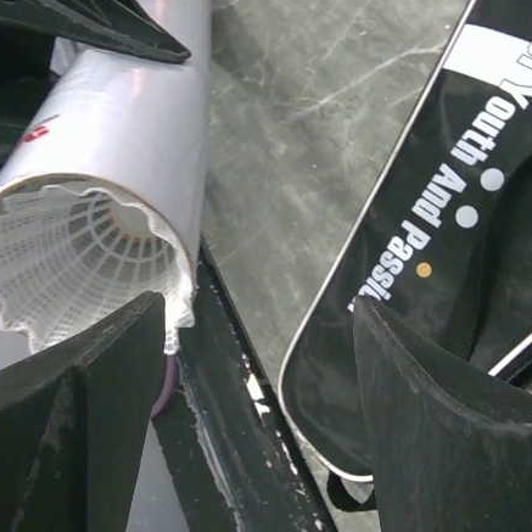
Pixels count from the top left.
How far is the black white-lettered racket bag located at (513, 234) laterally from where the fingertips are in mm? Use signs: + is left.
-131
What is the distance between the camera and the black white-lettered racket bag in mm?
280
